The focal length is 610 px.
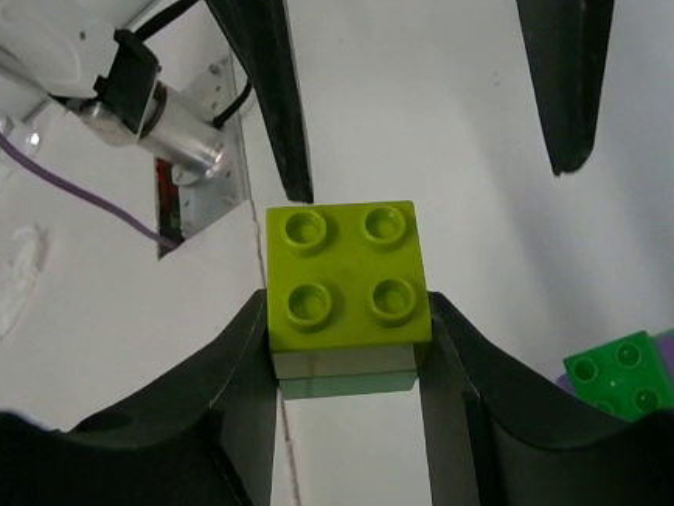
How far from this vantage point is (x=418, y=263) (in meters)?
0.12

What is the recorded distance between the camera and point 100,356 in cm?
64.2

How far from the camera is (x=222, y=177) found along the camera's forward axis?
60.5cm

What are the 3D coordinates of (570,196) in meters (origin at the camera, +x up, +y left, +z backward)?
(0.036, -0.149, -0.382)

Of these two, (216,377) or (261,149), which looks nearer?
(216,377)

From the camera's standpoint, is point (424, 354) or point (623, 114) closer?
point (424, 354)

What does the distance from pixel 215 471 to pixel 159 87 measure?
1.790 feet

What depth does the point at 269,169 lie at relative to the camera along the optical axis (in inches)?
22.64

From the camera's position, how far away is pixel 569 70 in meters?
0.12

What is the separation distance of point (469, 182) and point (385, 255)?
1.060 ft

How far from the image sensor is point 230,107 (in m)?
0.61

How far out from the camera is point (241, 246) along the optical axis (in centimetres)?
55.8

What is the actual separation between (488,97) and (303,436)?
285mm

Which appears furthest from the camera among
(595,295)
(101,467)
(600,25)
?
(595,295)

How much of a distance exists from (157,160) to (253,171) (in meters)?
0.16

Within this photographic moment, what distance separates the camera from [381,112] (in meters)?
0.51

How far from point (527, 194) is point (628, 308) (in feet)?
0.33

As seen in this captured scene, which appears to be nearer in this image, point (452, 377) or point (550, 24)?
point (452, 377)

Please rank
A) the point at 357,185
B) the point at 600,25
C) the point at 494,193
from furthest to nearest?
the point at 357,185
the point at 494,193
the point at 600,25

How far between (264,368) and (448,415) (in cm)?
3.5

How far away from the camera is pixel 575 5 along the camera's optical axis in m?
0.12

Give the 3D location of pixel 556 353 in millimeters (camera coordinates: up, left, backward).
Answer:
(-59, -130, -358)

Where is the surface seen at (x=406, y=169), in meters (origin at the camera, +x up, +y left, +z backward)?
(0.065, -0.054, -0.473)
